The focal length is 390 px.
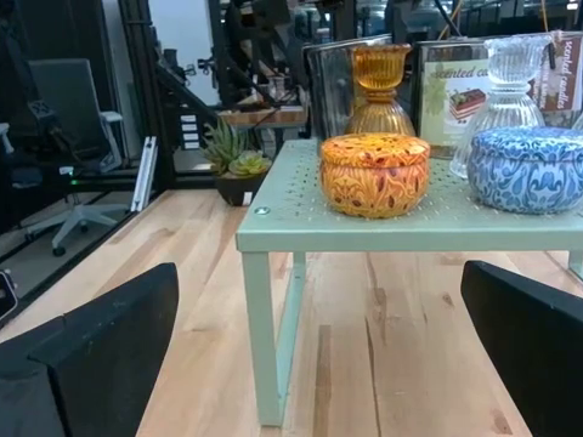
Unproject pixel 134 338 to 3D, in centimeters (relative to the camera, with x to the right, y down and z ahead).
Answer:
(-3.2, 2.4, 8.0)

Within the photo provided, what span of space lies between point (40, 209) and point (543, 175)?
10.223 ft

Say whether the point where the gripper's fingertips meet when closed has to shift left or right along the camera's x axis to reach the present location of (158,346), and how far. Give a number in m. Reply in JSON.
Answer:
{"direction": "left", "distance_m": 0.044}

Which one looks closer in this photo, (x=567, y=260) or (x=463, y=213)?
(x=463, y=213)

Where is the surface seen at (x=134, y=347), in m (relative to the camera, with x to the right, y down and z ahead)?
(-0.032, 0.026, 0.080)

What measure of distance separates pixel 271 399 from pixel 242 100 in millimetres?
1733

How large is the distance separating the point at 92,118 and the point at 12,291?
2269 mm

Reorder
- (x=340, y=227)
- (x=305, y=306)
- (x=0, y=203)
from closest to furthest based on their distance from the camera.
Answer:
(x=340, y=227)
(x=305, y=306)
(x=0, y=203)

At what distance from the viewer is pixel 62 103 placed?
230.5 cm

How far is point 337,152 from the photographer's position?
8.19 inches

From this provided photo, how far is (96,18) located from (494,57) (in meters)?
3.805

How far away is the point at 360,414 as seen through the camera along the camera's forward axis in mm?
275

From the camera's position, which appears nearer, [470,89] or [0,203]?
[470,89]

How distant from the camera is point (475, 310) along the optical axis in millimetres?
104

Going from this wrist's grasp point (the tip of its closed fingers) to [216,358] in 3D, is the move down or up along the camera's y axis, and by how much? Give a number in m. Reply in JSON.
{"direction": "down", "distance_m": 0.102}

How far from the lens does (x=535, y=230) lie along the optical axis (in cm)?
18.7

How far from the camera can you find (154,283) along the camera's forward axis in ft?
0.300

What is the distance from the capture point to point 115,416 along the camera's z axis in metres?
0.074

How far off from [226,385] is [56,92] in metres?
2.528

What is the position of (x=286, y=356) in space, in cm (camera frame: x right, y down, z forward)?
(-0.4, 11.7, 33.2)

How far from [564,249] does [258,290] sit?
160mm

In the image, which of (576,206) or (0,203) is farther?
(0,203)

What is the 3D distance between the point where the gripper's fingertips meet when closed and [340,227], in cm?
10.0

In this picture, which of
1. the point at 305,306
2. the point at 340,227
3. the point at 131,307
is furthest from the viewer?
the point at 305,306

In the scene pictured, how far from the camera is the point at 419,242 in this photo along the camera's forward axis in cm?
19.8

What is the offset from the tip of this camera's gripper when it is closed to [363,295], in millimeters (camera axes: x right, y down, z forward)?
(62, 61, 297)

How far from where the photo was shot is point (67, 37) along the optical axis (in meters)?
2.925
